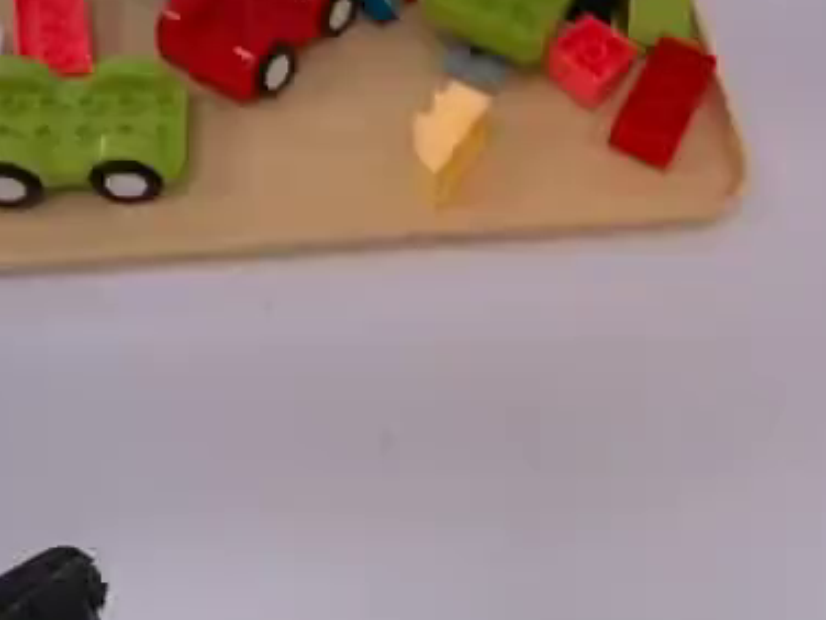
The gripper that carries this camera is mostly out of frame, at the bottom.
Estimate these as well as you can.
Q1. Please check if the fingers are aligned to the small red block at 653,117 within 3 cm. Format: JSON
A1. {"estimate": false}

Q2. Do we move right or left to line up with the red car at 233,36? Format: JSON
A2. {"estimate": "left"}

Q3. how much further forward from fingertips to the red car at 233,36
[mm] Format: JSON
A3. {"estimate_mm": 330}

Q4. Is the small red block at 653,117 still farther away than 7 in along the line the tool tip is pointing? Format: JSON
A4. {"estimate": true}

